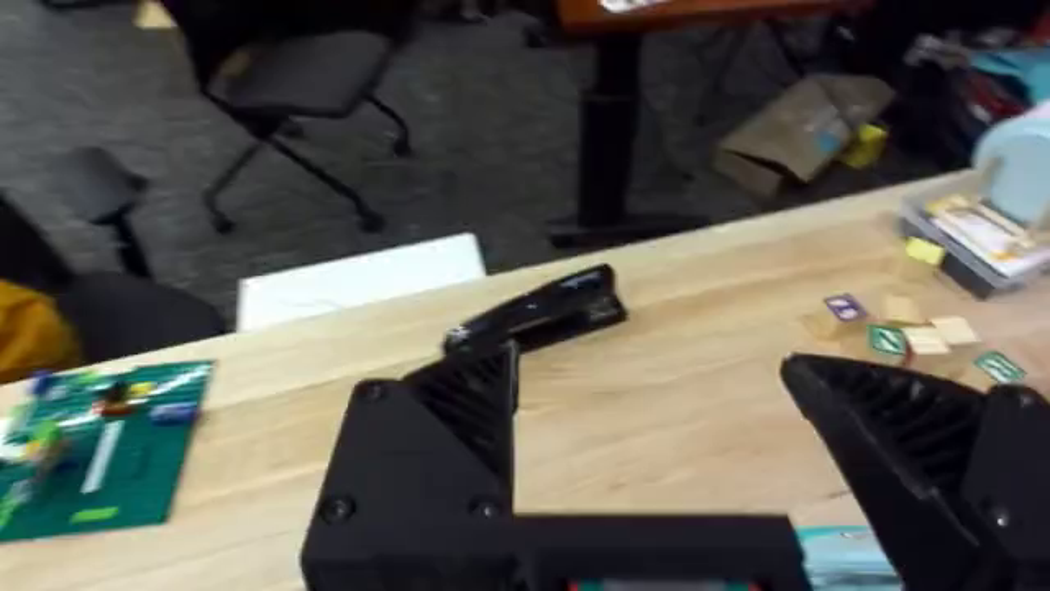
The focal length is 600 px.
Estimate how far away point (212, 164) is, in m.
2.21
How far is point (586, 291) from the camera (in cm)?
56.5
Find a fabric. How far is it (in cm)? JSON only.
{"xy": [38, 342], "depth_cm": 95.5}
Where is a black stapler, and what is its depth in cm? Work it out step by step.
Position in the image: (575, 306)
Edge pixels: (443, 346), (615, 292)
Apparent size = √((615 - 443)² + (346 - 292)²) = 180 px
True size ≈ 17.0 cm
Depth = focal length × true size / apparent size = 600 × 17.0 / 180 = 56.7 cm
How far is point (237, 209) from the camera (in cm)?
204.7
